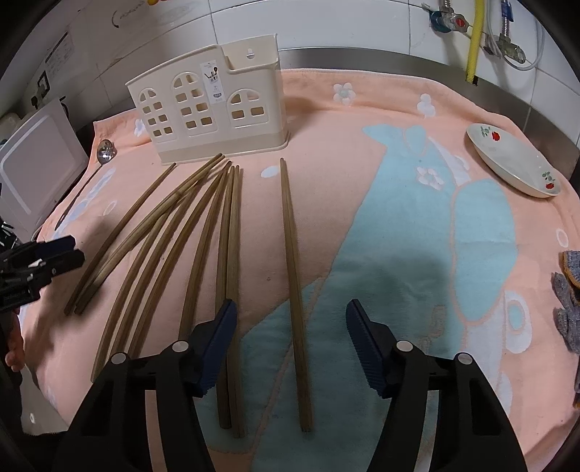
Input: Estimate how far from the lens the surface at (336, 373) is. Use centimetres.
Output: roughly 10.6 cm
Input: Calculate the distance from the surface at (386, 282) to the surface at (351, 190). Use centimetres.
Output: roughly 9.4 cm
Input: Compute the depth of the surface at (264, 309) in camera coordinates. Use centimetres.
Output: roughly 13.5 cm
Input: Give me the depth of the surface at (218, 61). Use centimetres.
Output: roughly 15.7 cm
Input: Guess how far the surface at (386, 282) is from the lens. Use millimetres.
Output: roughly 135 mm
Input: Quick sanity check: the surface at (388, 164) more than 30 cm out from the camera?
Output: no
